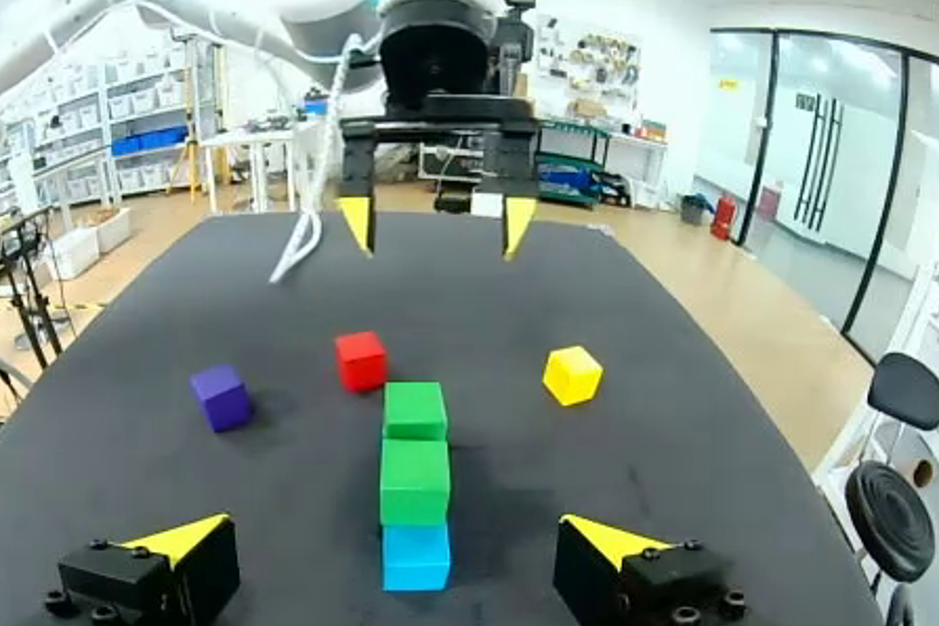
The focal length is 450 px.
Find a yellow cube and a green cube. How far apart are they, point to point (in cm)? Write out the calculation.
Yellow cube: pixel (574, 372), depth ≈ 30.5 cm
Green cube: pixel (414, 465), depth ≈ 19.3 cm
Gap across the image ≈ 12.2 cm
Depth gap = 30.5 - 19.3 = 11.2 cm
Total distance = √(gap across the image² + depth gap²) = √(12.2² + 11.2²) = 16.6 cm
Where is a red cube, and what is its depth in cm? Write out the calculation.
Pixel: (360, 349)
Edge pixels: (361, 332), (361, 391)
Apparent size = 391 - 332 = 59 px
True size ≈ 4.3 cm
Distance = focal length · true size / apparent size = 450 · 4.3 / 59 = 32.8 cm
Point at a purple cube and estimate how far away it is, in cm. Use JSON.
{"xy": [223, 398], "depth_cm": 27.3}
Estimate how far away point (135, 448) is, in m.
0.260
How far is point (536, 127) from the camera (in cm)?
25.7
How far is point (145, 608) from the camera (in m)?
0.059
